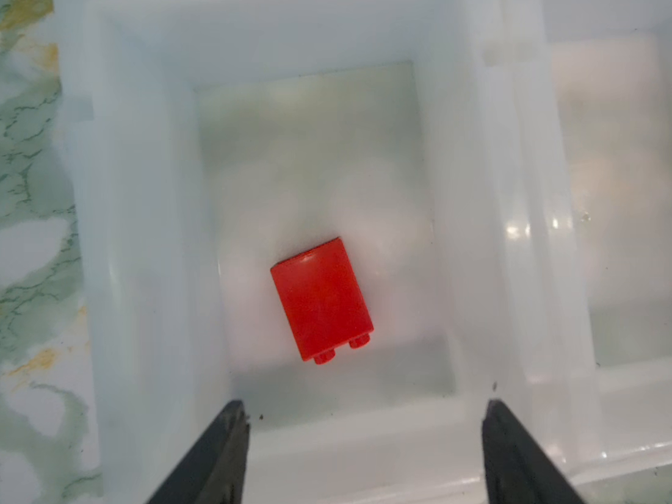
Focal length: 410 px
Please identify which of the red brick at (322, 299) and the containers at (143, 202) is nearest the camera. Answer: The containers.
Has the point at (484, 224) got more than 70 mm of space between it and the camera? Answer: Yes.
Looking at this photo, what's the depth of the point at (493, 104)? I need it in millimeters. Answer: 106 mm.
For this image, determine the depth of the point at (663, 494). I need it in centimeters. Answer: 19.9 cm.
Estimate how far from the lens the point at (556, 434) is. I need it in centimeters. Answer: 11.5 cm.
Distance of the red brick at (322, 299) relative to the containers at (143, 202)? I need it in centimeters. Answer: 7.8 cm.
